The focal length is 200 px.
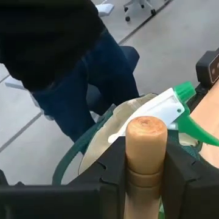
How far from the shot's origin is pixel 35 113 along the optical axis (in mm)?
2217

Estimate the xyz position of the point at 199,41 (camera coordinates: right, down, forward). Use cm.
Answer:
(89.1, -66.8, 188.4)

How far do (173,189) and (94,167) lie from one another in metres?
0.031

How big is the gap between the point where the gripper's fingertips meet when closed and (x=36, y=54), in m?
0.528

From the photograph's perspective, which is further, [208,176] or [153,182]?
[153,182]

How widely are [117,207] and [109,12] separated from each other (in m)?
1.223

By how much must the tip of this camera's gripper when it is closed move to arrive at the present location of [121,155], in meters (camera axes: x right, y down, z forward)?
(-0.012, -0.001, -0.030)

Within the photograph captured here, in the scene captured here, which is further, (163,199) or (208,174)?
(163,199)

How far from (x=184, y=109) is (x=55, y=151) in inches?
64.70

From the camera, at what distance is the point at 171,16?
247.2 centimetres

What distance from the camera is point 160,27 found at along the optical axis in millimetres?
2402

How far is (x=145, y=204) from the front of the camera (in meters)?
0.090

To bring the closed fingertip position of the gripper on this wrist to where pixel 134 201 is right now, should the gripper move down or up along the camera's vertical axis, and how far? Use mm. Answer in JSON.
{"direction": "down", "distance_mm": 24}

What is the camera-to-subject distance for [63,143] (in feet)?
5.605

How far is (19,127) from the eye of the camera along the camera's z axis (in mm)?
2163

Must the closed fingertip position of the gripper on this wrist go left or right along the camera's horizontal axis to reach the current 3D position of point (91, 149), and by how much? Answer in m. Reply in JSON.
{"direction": "left", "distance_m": 0.035}

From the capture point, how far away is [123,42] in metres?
2.544

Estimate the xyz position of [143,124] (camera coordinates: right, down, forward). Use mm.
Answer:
(15, 6, 84)

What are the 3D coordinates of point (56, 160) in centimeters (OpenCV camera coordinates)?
(-42.7, 41.1, 161.3)

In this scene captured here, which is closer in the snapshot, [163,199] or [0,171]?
[163,199]

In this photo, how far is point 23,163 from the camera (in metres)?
1.760

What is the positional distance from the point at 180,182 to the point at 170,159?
0.037ft

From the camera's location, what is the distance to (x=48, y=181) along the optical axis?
1.504m

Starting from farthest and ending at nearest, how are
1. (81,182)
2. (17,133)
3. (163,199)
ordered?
(17,133)
(163,199)
(81,182)

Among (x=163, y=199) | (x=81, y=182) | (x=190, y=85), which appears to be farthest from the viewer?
(x=190, y=85)

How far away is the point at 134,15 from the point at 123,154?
3218 millimetres

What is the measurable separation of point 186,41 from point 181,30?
0.236 m
